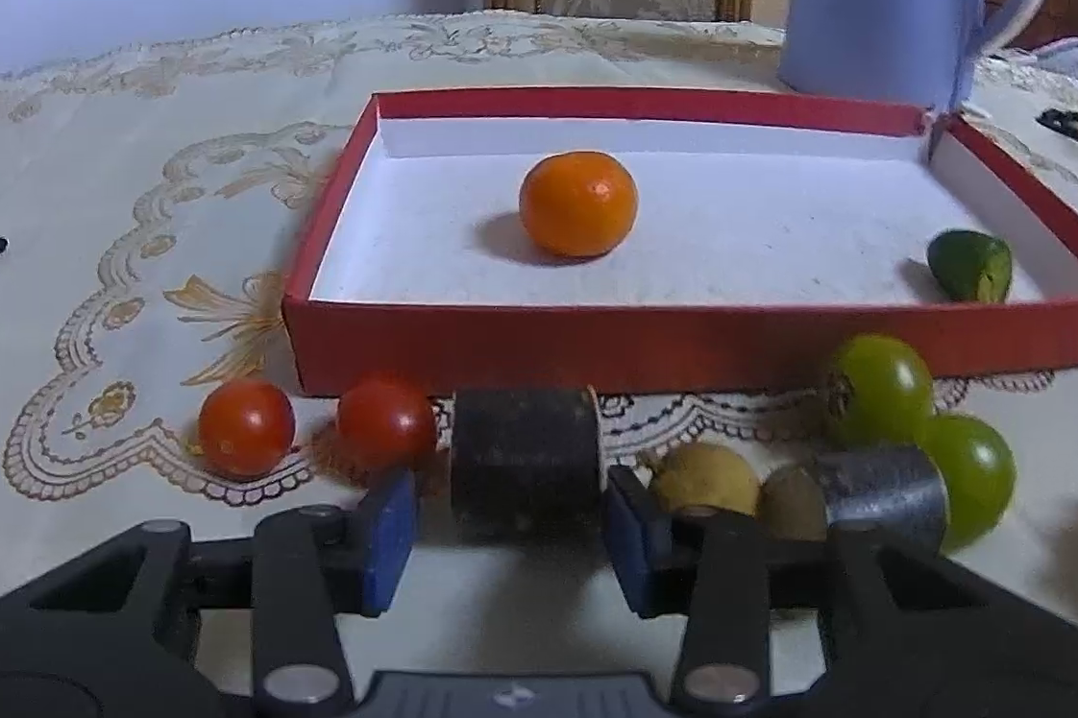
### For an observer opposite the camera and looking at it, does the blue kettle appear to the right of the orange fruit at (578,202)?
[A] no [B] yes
[A]

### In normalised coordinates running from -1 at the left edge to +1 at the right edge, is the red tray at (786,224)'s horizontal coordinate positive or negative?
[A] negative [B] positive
[B]

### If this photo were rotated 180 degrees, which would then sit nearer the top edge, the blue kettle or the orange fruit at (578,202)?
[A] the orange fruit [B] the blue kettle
[A]

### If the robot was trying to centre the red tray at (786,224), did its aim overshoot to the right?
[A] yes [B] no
[B]

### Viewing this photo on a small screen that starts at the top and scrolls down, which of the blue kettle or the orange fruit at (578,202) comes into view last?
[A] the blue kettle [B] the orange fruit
[B]

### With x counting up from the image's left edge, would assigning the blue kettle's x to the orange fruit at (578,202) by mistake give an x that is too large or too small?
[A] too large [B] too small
[A]

